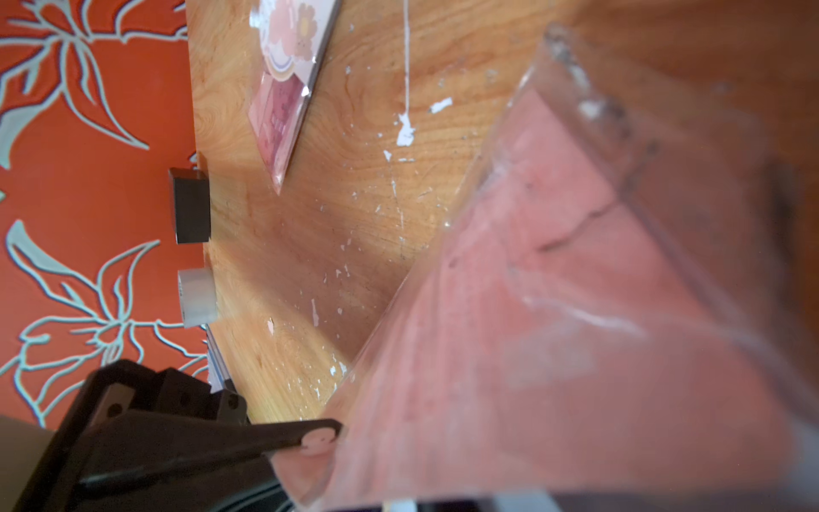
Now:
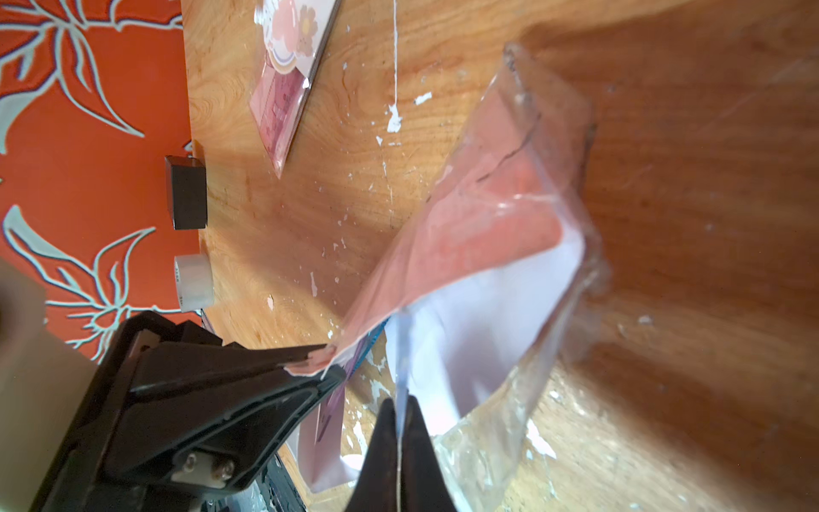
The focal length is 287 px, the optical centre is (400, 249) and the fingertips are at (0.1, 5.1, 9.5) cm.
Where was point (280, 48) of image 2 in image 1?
[278, 53]
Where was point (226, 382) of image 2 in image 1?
[199, 473]
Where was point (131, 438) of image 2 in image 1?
out of view
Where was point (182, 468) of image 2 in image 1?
out of view
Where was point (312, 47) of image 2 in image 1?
[311, 50]
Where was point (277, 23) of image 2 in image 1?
[274, 25]
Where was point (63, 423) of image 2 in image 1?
out of view
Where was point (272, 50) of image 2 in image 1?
[269, 56]
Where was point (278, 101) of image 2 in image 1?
[277, 111]
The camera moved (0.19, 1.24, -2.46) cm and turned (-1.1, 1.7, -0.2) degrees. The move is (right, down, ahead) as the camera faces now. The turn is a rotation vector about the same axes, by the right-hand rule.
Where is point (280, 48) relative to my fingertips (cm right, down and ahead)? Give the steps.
In image 1: (278, 53)
Lens distortion: small
With the camera's turn undone = (278, 53) rotated by (1.1, -1.7, 0.2) degrees = (267, 42)
Shift in x = 267 − 280 = -13 px
Pixels from centre = 267 − 400 = -133 px
Depth = (focal length × move right − pixels from centre × move ahead) ÷ shift = (287 × 0.19 − (-133) × (-2.46)) ÷ (-13) = (54.53 − 327.18) ÷ (-13) = -272.65 ÷ (-13) = 21.0 cm
Right of the camera ≈ -8.7 cm
Down from the camera ≈ -13.8 cm
From the fingertips = (right, down, depth) − fingertips = (-8.7, -13.8, 21.0) − (0.1, 5.1, 9.5) = (-8.8, -18.9, 11.5) cm
Is that point where the fingertips would close? no
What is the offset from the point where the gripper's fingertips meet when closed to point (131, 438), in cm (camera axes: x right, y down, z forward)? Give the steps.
In image 1: out of view, so can't triangulate
Depth by eye ≈ 10.3 cm
Right of the camera ≈ -9.7 cm
Down from the camera ≈ 6.4 cm
From the fingertips = (right, down, depth) − fingertips = (-9.7, 6.4, 10.3) − (0.1, 5.1, 9.5) = (-9.8, 1.3, 0.8) cm
Is that point where the fingertips would close? no
